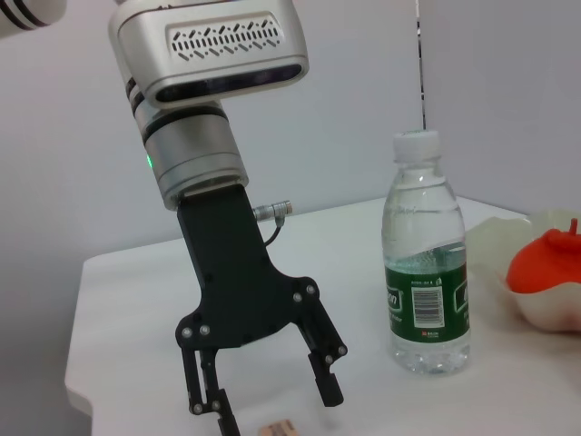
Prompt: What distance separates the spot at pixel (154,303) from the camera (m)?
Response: It's roughly 0.619 m from the lens.

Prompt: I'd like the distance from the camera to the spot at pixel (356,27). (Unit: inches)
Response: 35.1 in from the camera.

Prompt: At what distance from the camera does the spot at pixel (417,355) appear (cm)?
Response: About 40.8 cm.

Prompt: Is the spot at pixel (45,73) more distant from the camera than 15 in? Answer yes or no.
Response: Yes.

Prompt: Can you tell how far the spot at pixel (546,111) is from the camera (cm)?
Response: The spot at pixel (546,111) sits about 69.4 cm away.

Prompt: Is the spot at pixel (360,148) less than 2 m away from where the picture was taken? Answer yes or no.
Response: Yes.

